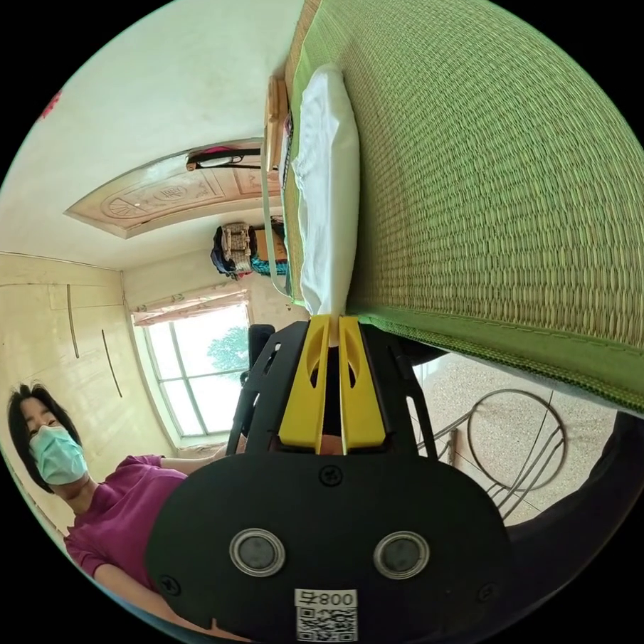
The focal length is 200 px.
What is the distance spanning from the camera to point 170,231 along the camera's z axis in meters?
1.692

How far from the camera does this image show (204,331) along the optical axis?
113.88 inches

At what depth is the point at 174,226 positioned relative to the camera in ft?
5.309

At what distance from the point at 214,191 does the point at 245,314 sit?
72.88 inches

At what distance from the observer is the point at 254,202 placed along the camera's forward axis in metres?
1.700

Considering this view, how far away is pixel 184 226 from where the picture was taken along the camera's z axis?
1700mm

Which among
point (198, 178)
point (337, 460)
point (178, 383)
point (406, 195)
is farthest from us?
point (178, 383)

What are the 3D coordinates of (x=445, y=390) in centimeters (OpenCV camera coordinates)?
(51.3, 28.6, 71.0)

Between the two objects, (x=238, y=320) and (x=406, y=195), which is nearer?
(x=406, y=195)

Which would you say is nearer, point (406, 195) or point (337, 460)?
point (337, 460)

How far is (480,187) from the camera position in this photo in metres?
0.065

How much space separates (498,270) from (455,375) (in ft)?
2.512

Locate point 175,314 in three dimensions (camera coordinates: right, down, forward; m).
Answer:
(-2.218, -0.109, 2.564)

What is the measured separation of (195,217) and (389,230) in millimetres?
2165

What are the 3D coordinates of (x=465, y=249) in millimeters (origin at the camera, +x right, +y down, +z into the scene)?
(74, -38, 84)

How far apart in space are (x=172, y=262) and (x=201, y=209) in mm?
1396

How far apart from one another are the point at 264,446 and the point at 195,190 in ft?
6.285

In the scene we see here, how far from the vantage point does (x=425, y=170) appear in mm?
96

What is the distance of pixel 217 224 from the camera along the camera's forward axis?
1875 millimetres

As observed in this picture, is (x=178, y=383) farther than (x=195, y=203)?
Yes

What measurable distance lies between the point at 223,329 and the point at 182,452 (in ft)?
8.791

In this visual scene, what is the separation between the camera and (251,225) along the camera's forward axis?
2.080 metres

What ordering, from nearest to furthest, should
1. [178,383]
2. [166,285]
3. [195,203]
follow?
[195,203] < [166,285] < [178,383]
